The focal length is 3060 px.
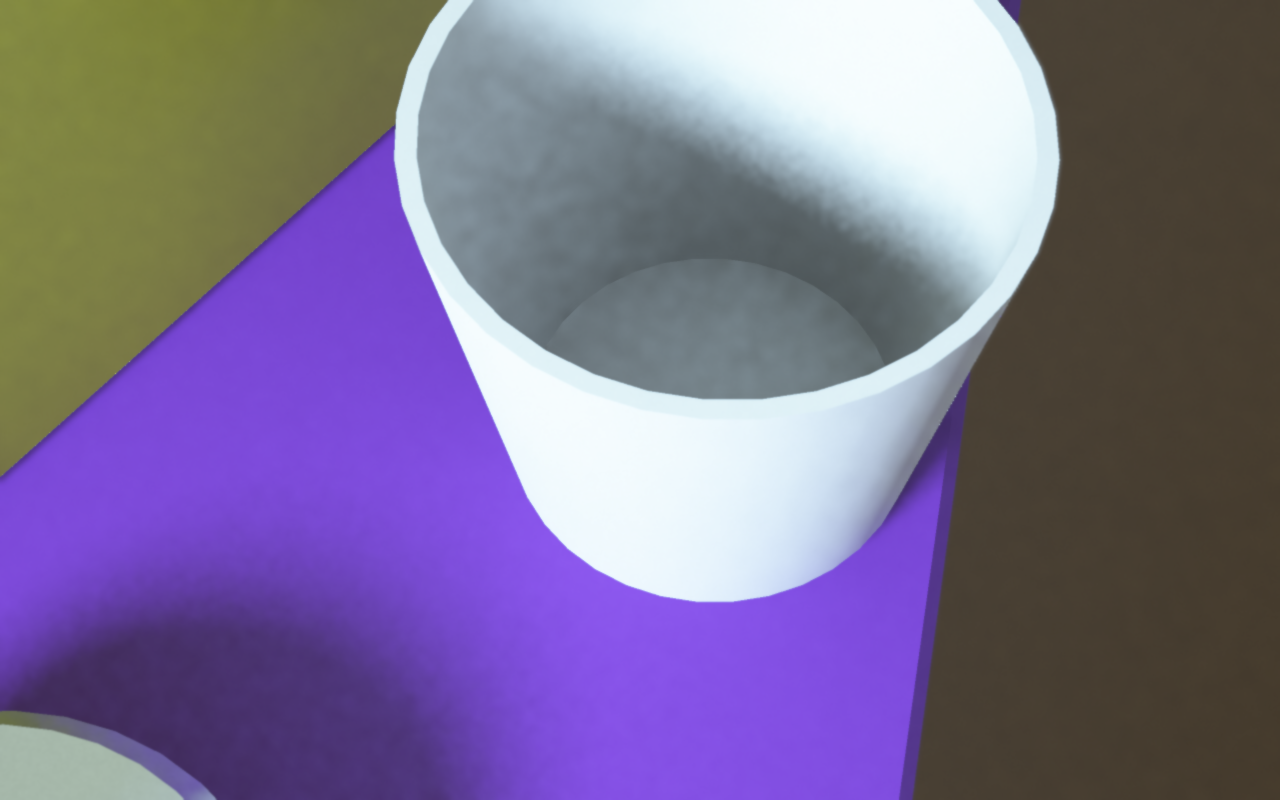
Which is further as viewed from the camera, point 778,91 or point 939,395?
point 778,91

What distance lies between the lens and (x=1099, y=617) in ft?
4.93

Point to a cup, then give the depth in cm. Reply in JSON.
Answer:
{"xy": [723, 257], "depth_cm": 49.6}

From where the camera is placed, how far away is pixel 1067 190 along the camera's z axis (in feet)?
5.36

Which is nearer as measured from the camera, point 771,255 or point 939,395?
point 939,395

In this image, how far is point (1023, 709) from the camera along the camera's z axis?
147.5 centimetres

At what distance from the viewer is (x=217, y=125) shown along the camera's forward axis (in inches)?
18.36

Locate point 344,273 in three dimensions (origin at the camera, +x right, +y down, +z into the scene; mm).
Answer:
(-48, -21, 499)

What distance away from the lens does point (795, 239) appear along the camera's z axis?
489mm

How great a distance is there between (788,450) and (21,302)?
0.396 ft

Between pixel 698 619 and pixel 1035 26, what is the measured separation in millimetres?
1267

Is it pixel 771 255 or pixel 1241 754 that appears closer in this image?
pixel 771 255

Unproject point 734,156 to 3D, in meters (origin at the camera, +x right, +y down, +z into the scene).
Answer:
(0.015, -0.038, 0.479)

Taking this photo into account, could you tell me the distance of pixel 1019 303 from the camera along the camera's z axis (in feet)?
5.24

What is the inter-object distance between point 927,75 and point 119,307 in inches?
5.12

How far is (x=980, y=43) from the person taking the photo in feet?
1.42

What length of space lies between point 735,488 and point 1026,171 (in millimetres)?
59

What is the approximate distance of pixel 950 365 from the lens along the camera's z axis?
16.07 inches
